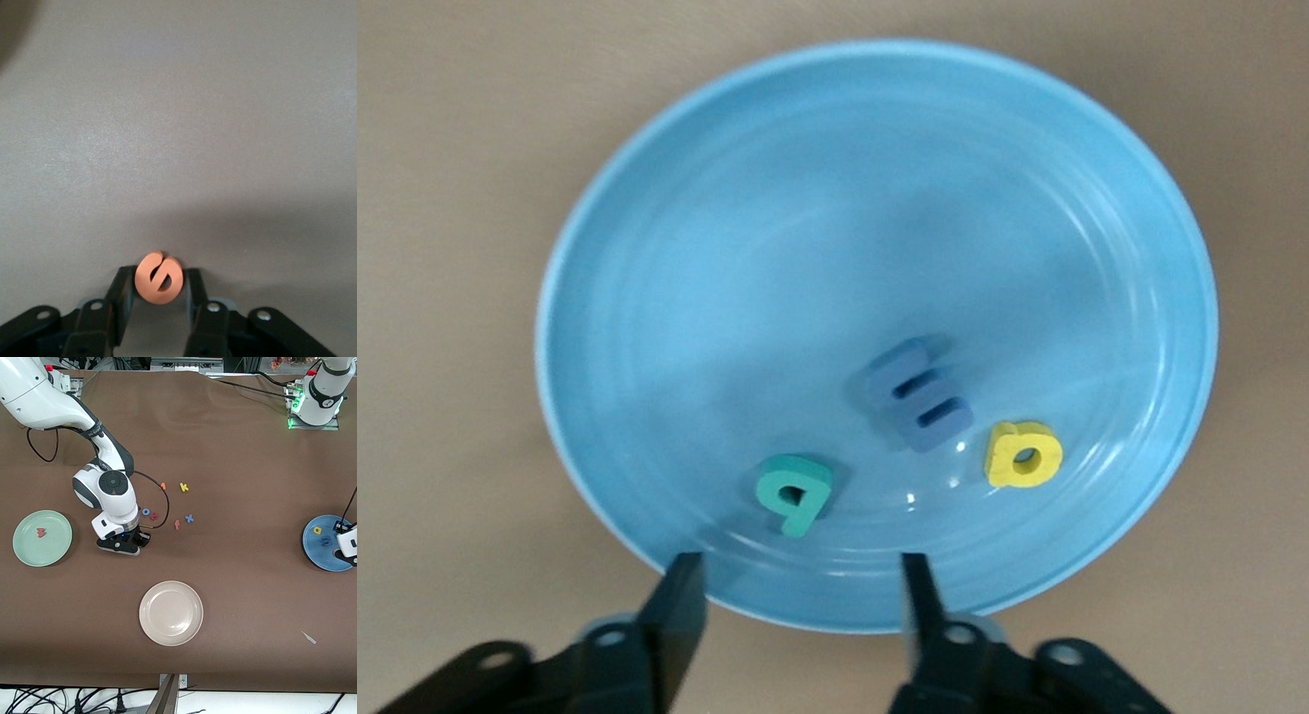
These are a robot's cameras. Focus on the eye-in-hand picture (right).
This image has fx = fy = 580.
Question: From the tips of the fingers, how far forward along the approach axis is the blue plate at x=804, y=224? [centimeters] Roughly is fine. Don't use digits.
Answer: one centimetre

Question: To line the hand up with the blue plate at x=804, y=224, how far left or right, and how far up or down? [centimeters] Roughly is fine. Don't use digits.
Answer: right by zero centimetres; up by ten centimetres

